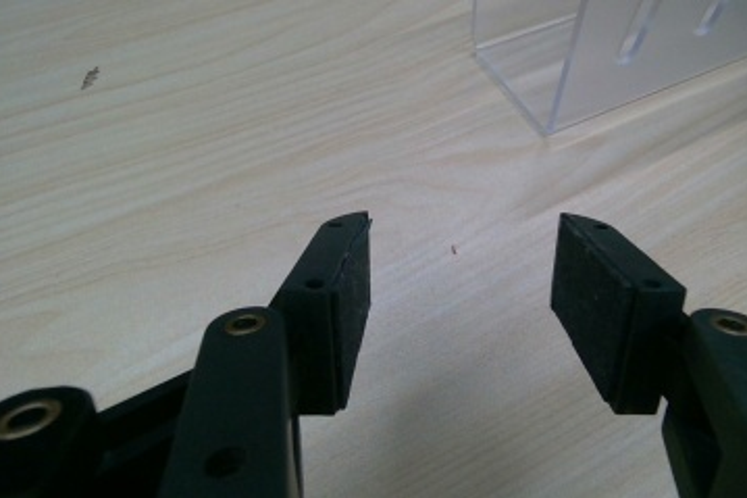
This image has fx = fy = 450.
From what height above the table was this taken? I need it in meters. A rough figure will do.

The camera is at 0.14 metres.

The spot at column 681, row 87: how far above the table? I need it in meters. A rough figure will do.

It's 0.00 metres up.

